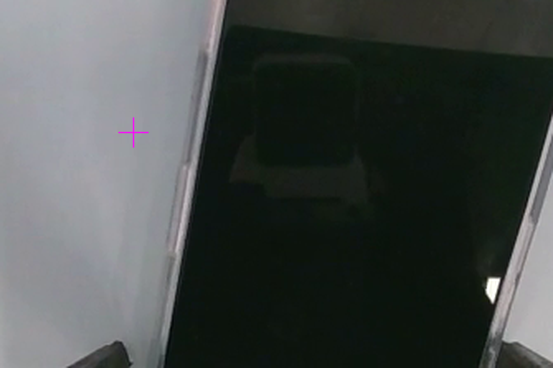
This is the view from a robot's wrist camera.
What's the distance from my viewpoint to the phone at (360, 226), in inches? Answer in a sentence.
The phone at (360, 226) is at a depth of 5.5 in.
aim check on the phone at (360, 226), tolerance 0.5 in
no
